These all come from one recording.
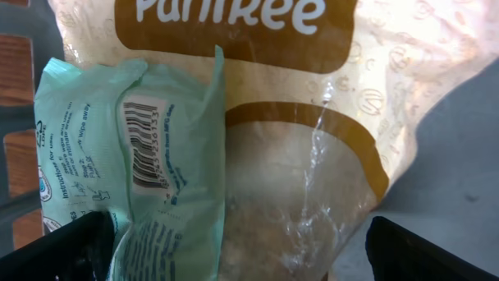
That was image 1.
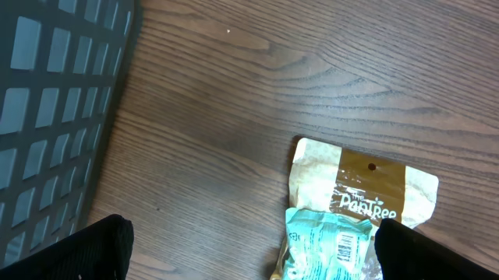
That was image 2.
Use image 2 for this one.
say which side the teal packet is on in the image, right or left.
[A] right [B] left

[A] right

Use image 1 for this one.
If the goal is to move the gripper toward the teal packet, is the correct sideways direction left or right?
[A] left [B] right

[A] left

